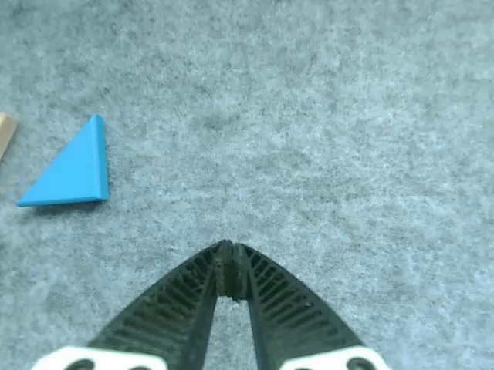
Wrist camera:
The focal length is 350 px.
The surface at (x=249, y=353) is 0.000m above the work surface.
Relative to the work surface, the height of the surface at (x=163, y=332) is 0.062m.
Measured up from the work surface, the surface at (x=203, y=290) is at 0.047m.
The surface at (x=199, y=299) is 0.050m above the work surface.
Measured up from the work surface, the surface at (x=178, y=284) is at 0.045m.
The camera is 0.145m above the work surface.
